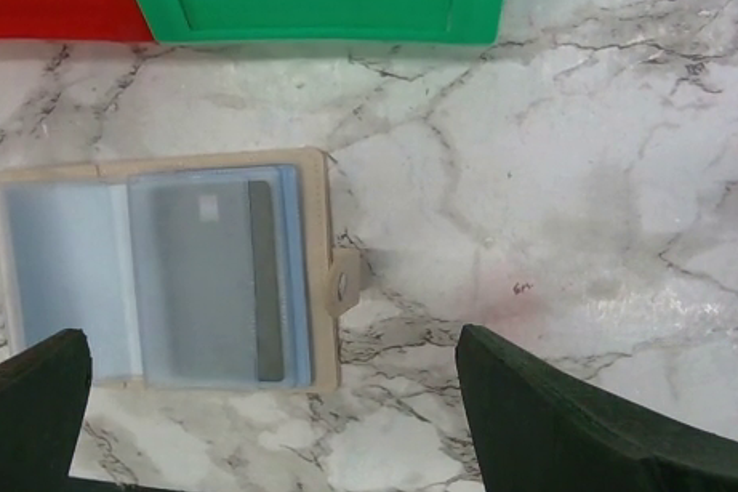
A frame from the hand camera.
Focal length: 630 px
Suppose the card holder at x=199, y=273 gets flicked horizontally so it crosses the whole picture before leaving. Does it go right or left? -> Right.
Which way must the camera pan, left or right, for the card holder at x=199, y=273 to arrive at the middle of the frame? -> Left.
